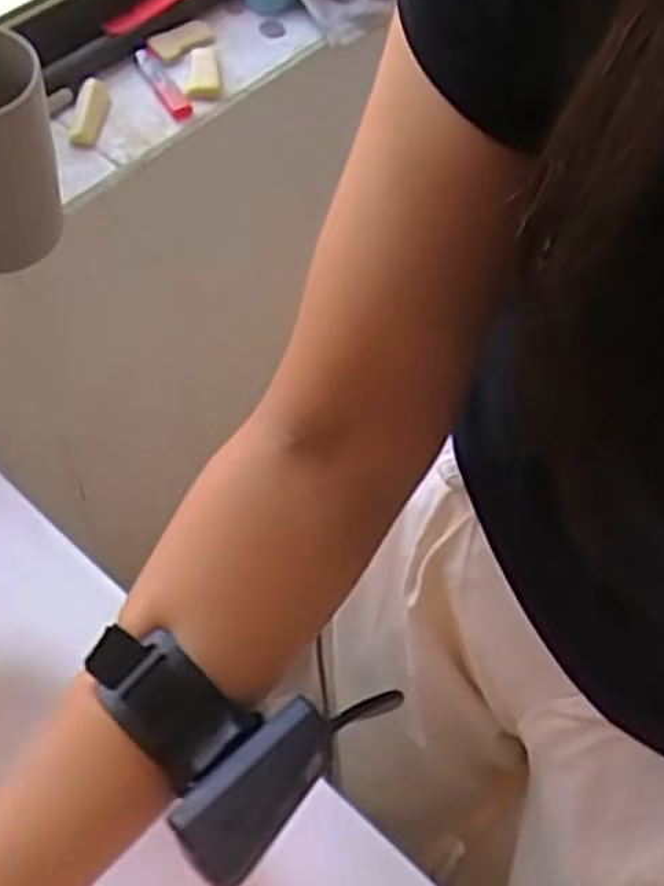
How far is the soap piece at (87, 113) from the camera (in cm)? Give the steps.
Endpoints: (100, 80), (77, 148)
Actual size ≈ 6.2 cm
Size in the image = √((100 - 77)² + (148 - 80)²) = 72 px
Focal length ≈ 890 px
Distance = focal length × actual size / size in the image = 890 × 6.2 / 72 = 76.6 cm
